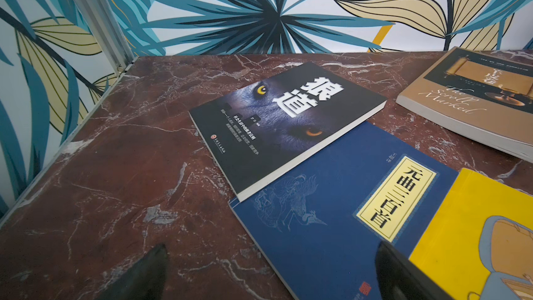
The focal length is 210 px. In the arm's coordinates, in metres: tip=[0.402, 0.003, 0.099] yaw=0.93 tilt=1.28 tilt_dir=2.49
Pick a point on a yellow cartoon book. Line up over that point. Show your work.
Yellow cartoon book: at (492, 248)
Spot straight below the gripper: (269, 293)
Offset right in the image ≈ 0.170 m
Offset up in the image ≈ 0.023 m
Image right, in the arm's axes = (cos(yaw), sin(yaw)) = (cos(0.93), sin(0.93)) = (0.598, 0.802)
Image up, in the arm's axes = (-sin(yaw), cos(yaw)) = (-0.802, 0.598)
Move = offset right × image right + offset up × image up = 0.170 × (0.598, 0.802) + 0.023 × (-0.802, 0.598) = (0.083, 0.150) m
Goal = tip + move = (0.402, 0.003) + (0.083, 0.150) = (0.485, 0.153) m
Length of the move = √(0.083² + 0.150²) = 0.171 m
Lined up already (within 0.02 m)? 0.171 ≥ 0.02, so no
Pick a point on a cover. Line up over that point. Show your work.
Cover: at (361, 195)
Spot straight below the gripper: (269, 293)
Offset right in the image ≈ 0.085 m
Offset up in the image ≈ 0.067 m
Image right, in the arm's axes = (cos(yaw), sin(yaw)) = (cos(0.93), sin(0.93)) = (0.598, 0.802)
Image up, in the arm's axes = (-sin(yaw), cos(yaw)) = (-0.802, 0.598)
Move = offset right × image right + offset up × image up = 0.085 × (0.598, 0.802) + 0.067 × (-0.802, 0.598) = (-0.003, 0.108) m
Goal = tip + move = (0.402, 0.003) + (-0.003, 0.108) = (0.399, 0.111) m
Length of the move = √((-0.003)² + 0.108²) = 0.108 m
Lined up already (within 0.02 m)? 0.108 ≥ 0.02, so no
